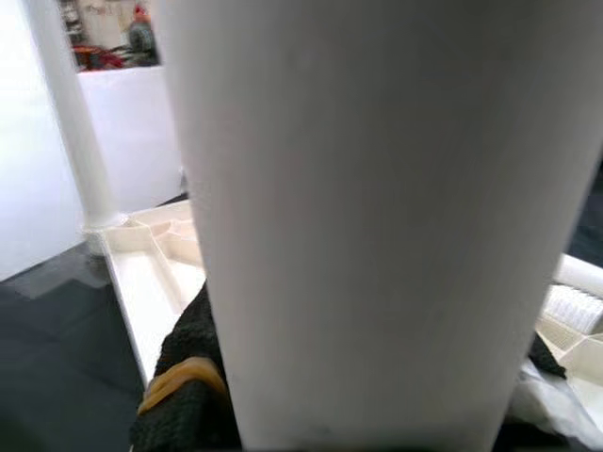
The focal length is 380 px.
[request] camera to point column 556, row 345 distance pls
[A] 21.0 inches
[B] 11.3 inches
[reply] B
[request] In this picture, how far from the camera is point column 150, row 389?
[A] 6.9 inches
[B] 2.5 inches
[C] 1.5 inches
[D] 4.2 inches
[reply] B
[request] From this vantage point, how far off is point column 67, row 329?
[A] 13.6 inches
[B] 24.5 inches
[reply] A
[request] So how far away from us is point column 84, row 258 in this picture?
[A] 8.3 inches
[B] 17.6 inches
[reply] B
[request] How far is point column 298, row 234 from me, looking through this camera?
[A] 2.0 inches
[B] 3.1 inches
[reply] A
